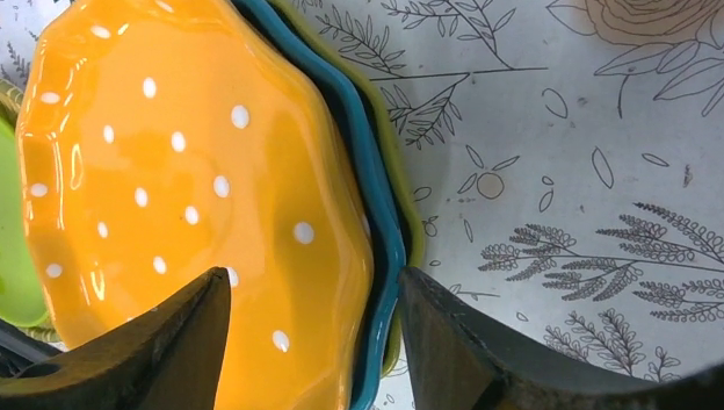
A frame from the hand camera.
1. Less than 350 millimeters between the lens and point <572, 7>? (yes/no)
yes
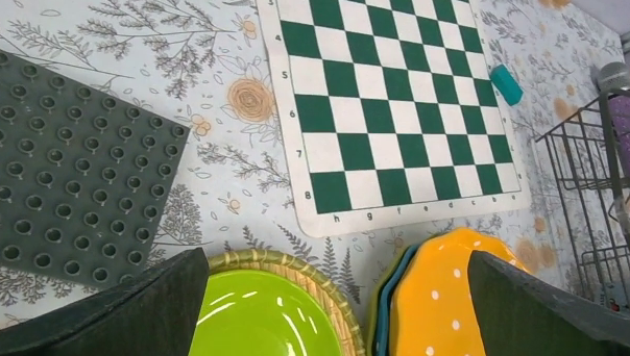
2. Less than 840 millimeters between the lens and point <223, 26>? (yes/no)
yes
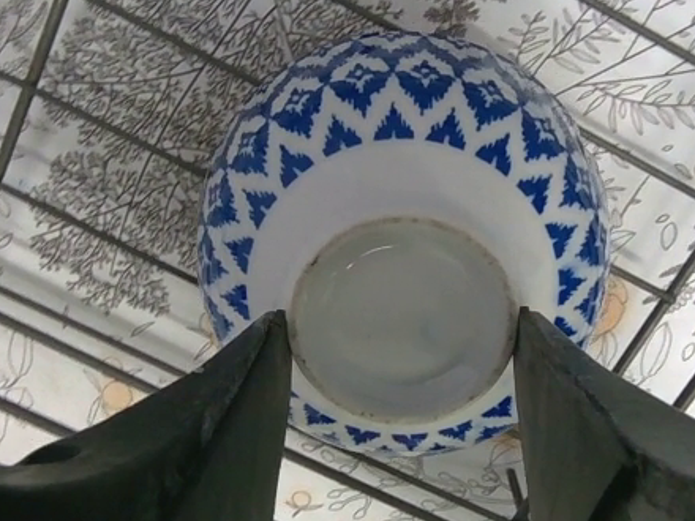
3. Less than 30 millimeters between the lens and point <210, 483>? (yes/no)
no
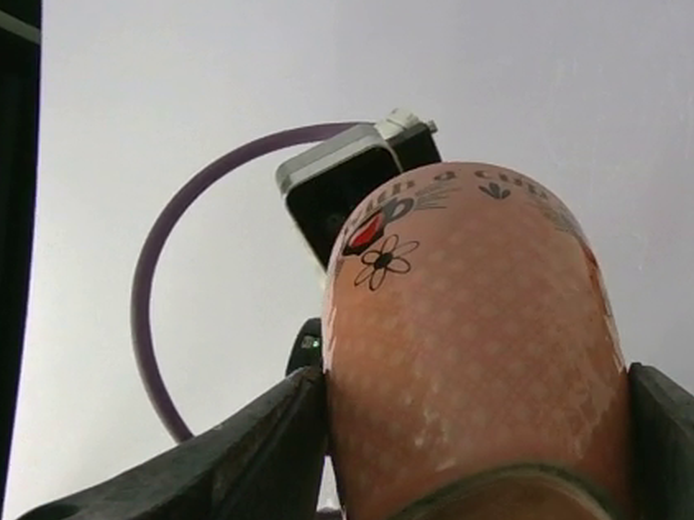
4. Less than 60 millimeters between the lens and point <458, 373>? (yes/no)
no
